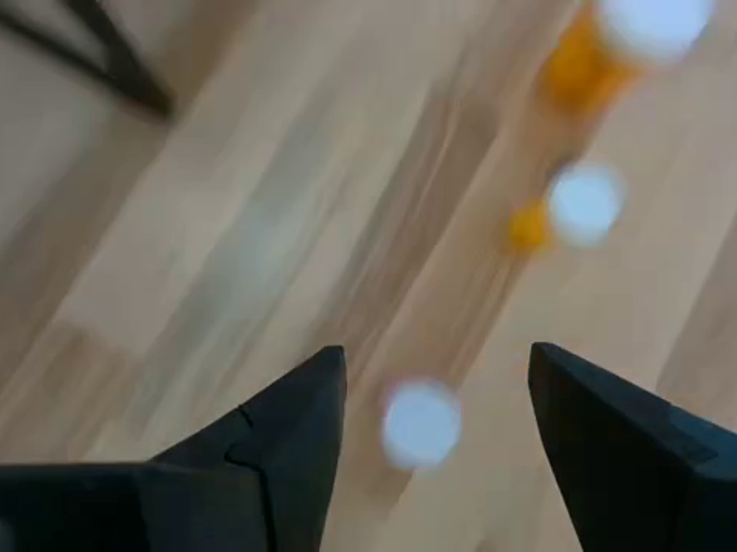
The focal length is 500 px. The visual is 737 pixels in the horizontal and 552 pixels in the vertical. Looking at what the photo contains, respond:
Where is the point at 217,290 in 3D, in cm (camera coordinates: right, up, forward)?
(-7.0, -0.7, 23.4)

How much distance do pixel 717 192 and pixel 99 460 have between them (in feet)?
1.099

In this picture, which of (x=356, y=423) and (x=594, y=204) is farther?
(x=356, y=423)

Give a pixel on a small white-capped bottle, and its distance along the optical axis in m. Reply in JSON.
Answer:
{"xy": [421, 423], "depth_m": 0.174}

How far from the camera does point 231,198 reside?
23.8cm

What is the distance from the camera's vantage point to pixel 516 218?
24.1 centimetres

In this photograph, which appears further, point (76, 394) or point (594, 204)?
point (76, 394)

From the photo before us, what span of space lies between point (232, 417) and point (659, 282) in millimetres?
249

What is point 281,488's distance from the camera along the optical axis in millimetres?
64

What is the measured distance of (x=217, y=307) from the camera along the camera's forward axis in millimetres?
233

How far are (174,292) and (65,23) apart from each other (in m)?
0.136

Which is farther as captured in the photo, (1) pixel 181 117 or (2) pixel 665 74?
(2) pixel 665 74

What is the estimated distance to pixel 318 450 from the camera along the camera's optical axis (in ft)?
0.264

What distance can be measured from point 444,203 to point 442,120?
1.67 inches

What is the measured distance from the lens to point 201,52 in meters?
0.242

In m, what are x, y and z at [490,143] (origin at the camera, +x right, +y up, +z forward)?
(0.062, 0.068, 0.250)

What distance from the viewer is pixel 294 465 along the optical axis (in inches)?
2.70

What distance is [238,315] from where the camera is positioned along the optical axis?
0.234 meters
